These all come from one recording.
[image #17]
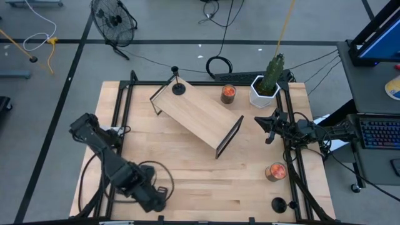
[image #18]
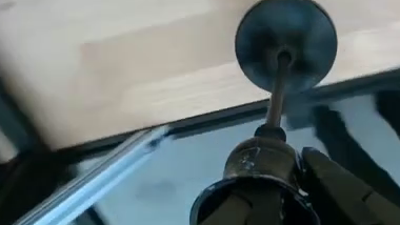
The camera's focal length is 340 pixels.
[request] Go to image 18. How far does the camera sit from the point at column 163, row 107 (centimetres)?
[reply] 32.2cm
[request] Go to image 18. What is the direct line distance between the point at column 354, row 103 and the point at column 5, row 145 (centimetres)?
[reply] 32.7cm
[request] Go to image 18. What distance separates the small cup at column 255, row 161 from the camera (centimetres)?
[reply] 8.4cm
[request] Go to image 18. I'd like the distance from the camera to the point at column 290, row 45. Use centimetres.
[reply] 20.5cm
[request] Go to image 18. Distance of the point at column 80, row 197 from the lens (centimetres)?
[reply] 32.0cm
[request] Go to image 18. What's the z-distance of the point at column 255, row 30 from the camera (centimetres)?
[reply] 20.9cm
